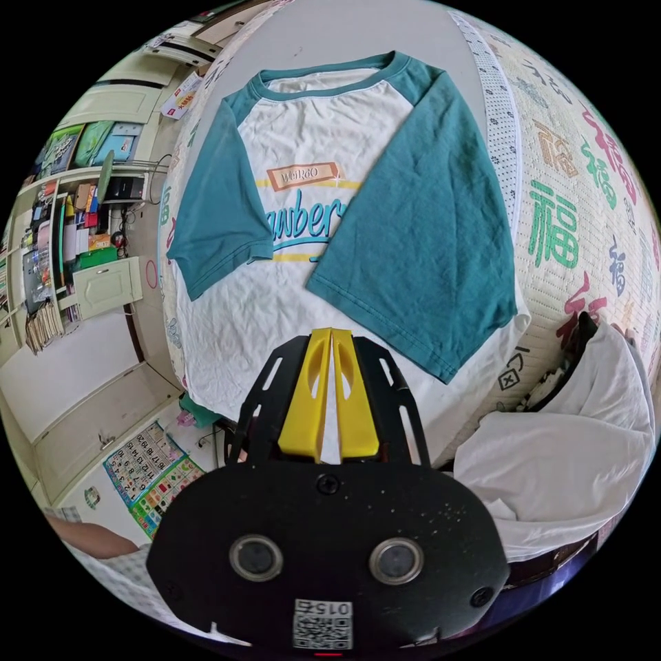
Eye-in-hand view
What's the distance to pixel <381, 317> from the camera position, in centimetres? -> 20.9
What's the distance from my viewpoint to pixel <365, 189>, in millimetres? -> 163
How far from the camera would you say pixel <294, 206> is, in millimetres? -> 192
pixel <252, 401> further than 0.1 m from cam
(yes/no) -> No
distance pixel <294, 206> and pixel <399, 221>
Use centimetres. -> 11.9
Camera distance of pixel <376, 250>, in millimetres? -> 185
